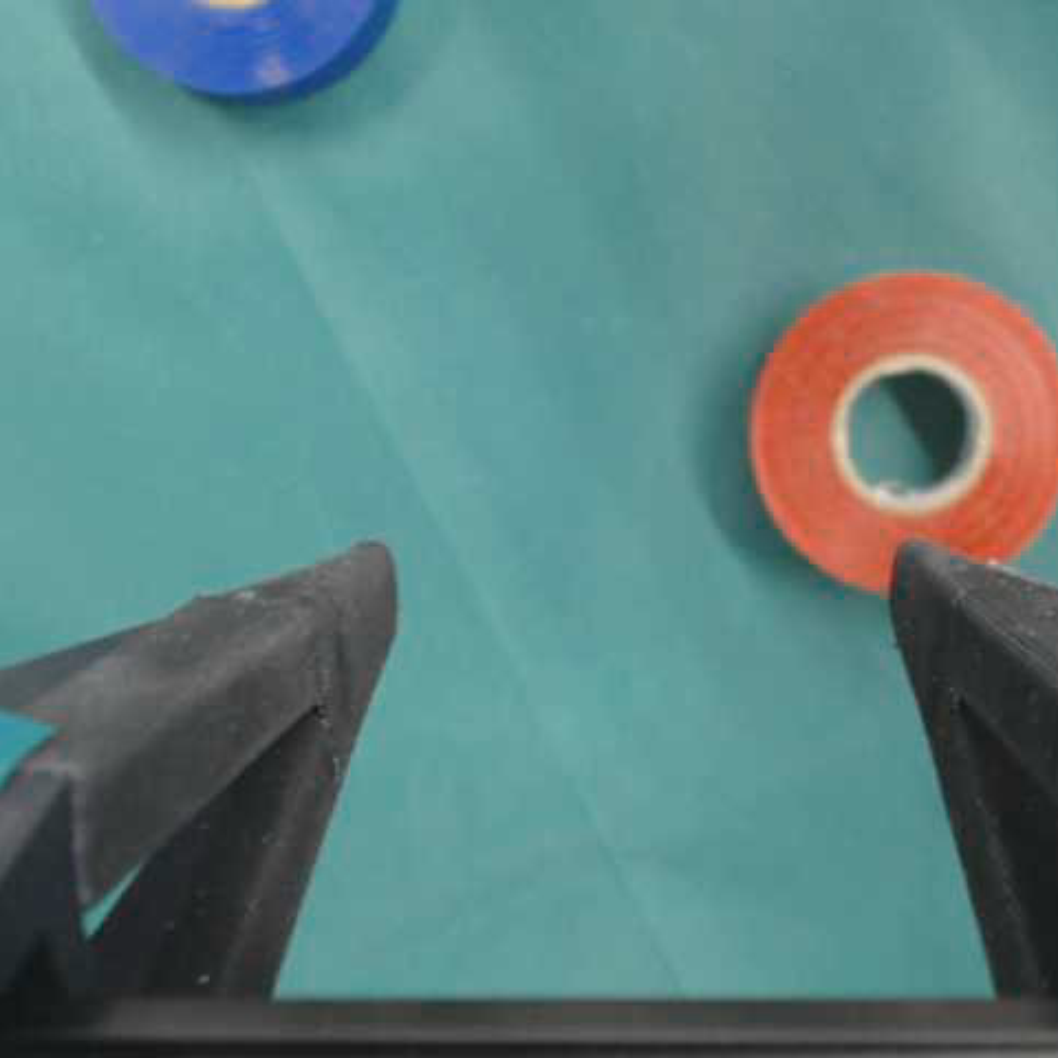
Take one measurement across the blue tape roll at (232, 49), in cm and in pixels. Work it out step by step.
Real size ≈ 5.7 cm
Edge pixels: (126, 50), (369, 50)
Size in pixels = 369 − 126 = 243 px
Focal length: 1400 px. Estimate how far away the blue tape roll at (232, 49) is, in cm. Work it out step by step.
Distance = focal length × real size / size in pixels = 1400 × 5.7 / 243 = 32.8 cm
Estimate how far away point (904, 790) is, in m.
0.354
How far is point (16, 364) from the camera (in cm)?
35.5
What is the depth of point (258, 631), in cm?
12.8
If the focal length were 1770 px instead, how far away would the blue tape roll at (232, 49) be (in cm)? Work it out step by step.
Distance = focal length × real size / size in pixels = 1770 × 5.7 / 243 = 41.5 cm
